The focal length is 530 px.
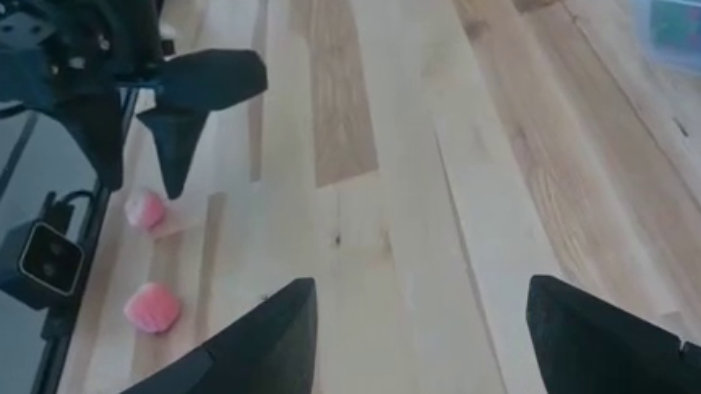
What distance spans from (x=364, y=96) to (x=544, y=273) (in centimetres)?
20.6

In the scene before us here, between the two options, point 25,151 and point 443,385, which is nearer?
point 443,385

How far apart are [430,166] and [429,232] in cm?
5.3

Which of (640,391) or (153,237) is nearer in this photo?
(640,391)

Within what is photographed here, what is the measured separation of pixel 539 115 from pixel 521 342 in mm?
156

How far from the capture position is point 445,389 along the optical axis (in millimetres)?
255

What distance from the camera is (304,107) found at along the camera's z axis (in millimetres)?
434

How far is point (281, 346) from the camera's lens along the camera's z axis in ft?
0.256

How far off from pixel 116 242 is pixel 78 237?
38mm

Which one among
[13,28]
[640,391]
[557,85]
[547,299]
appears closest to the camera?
[640,391]

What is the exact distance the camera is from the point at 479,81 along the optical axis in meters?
0.380

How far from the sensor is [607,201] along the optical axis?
28.6 cm

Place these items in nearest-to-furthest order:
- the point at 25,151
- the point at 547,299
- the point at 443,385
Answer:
the point at 547,299
the point at 443,385
the point at 25,151

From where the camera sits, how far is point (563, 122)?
0.331 metres

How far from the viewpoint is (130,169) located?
1.525 feet

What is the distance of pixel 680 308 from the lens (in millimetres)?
239

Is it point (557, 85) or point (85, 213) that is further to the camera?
point (85, 213)

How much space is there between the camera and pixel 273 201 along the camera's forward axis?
1.243 feet

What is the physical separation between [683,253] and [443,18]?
0.273 metres

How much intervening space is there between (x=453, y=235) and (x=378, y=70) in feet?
0.582

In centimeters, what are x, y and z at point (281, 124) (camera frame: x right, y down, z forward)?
(-5.5, -5.9, 43.0)

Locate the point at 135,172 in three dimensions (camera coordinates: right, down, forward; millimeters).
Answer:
(-183, -20, 459)

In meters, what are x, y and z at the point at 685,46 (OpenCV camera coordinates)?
(0.198, -0.089, 0.303)
